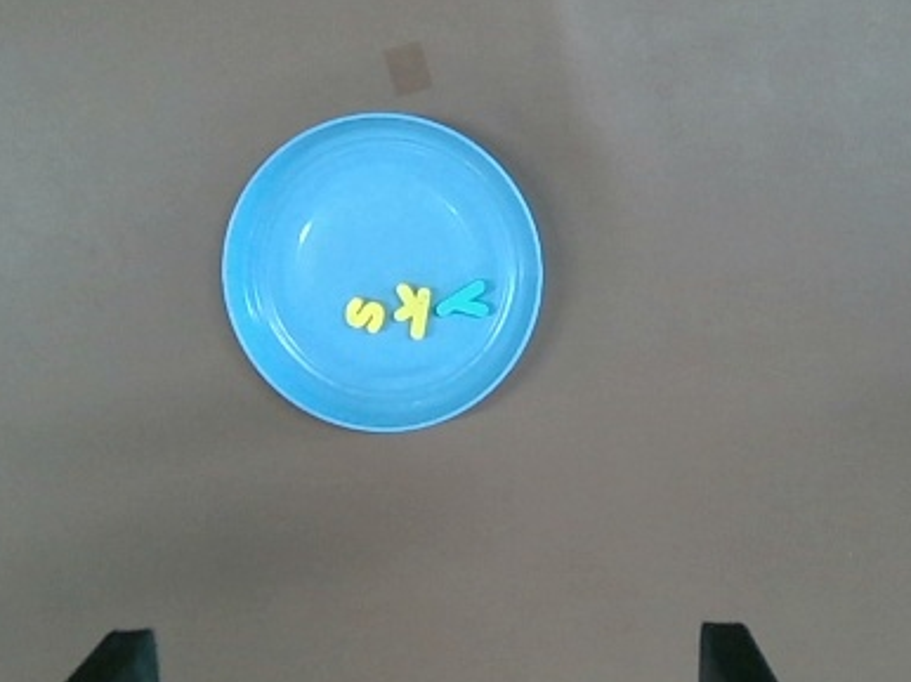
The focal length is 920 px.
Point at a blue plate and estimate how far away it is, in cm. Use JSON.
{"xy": [381, 258], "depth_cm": 58.6}
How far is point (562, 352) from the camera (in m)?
0.594
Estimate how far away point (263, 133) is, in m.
0.584
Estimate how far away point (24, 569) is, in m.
0.618
